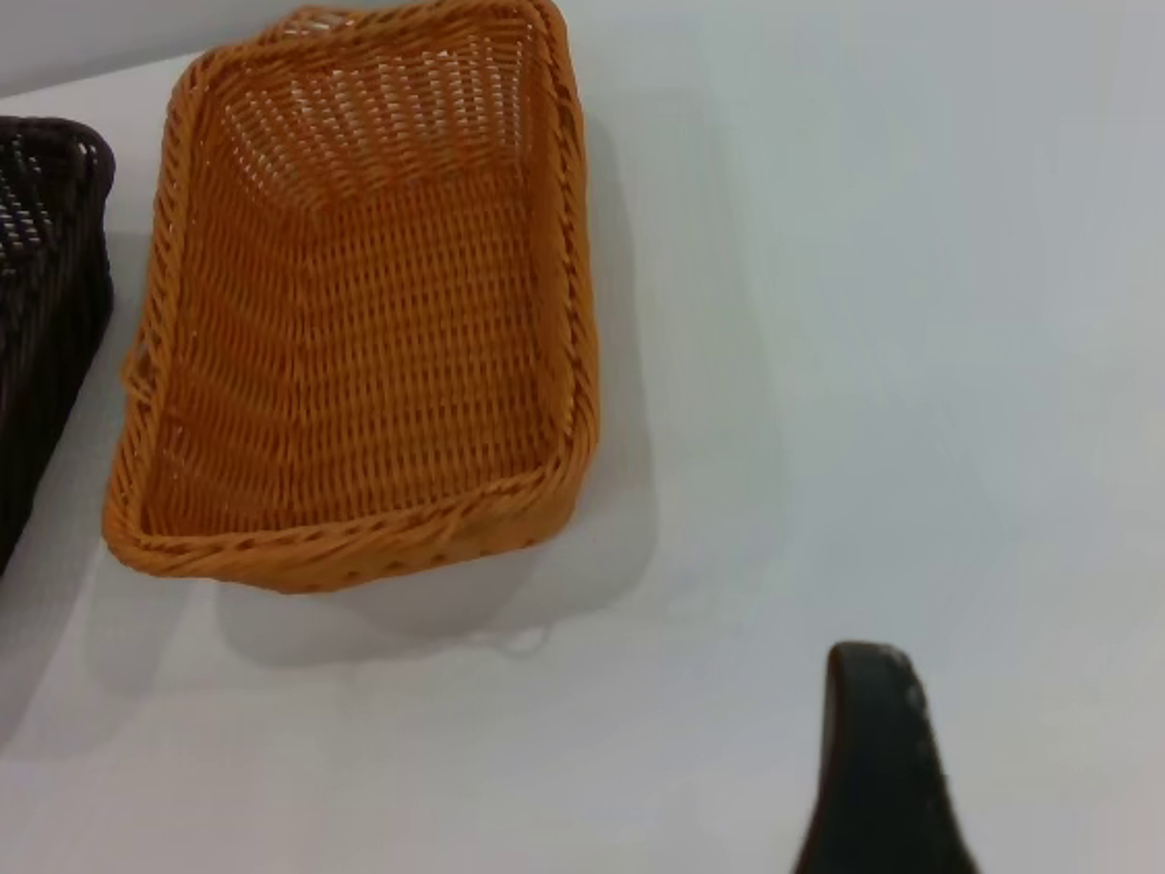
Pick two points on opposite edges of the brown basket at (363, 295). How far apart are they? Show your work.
Actual size ≈ 18.8 cm
Edge pixels: (144, 305), (591, 279)
Size in pixels = √((591 - 144)² + (305 - 279)²) = 448 px
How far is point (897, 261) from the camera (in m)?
0.545
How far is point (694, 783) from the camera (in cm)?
45.4
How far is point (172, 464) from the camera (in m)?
0.495
